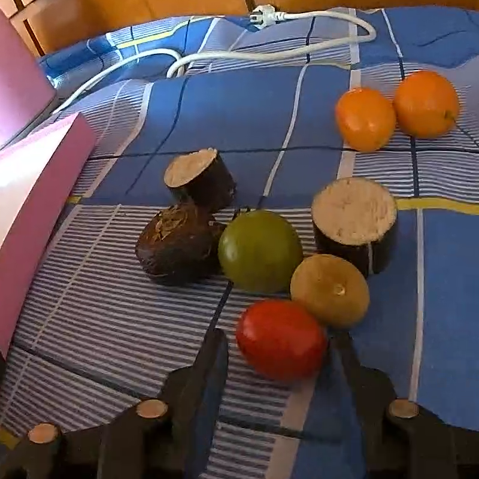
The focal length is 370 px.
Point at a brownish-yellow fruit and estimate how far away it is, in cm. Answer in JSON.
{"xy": [330, 290], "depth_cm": 12.3}
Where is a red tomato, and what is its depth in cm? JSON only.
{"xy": [280, 346], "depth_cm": 11.4}
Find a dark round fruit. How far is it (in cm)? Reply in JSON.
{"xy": [179, 251], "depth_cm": 15.2}
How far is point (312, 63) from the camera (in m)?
0.274
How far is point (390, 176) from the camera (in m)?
0.182
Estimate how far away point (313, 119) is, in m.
0.229
